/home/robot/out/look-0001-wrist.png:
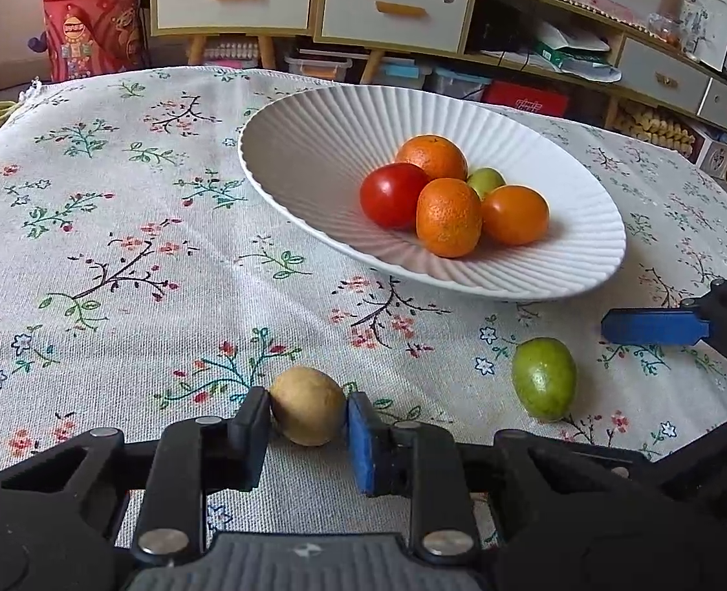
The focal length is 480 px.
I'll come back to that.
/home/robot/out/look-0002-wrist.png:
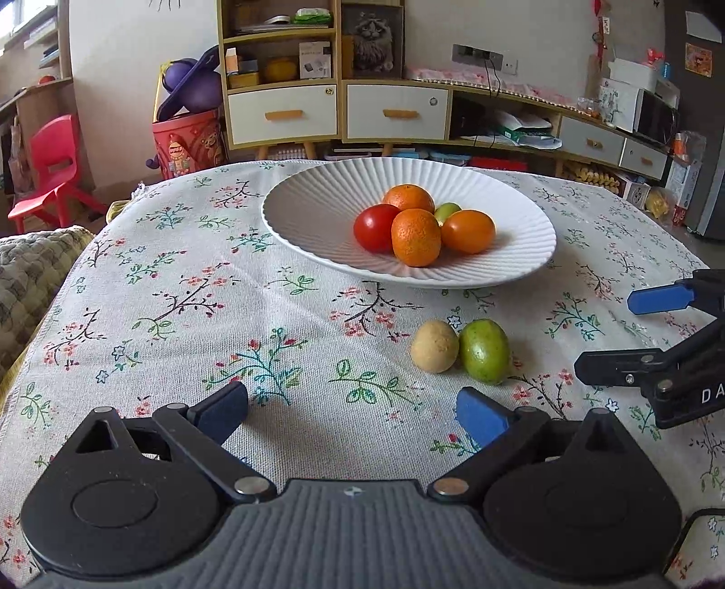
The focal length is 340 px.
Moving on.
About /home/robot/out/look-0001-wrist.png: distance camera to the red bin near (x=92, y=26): 87.1 cm
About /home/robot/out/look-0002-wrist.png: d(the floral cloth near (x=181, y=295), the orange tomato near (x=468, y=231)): 19.3 cm
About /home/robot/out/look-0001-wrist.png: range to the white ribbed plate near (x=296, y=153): 25.2 cm
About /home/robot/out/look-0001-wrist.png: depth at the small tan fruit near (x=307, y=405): 14.0 cm
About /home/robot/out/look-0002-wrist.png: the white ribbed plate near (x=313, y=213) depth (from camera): 24.6 cm
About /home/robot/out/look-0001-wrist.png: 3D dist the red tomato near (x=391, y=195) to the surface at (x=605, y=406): 14.2 cm
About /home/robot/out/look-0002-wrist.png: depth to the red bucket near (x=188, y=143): 96.1 cm
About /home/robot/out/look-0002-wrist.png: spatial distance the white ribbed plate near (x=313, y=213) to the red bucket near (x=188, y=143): 102.3 cm
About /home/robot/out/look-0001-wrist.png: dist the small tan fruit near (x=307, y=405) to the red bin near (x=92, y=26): 115.9 cm
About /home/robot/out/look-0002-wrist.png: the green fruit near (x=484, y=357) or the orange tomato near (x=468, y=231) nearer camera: the green fruit
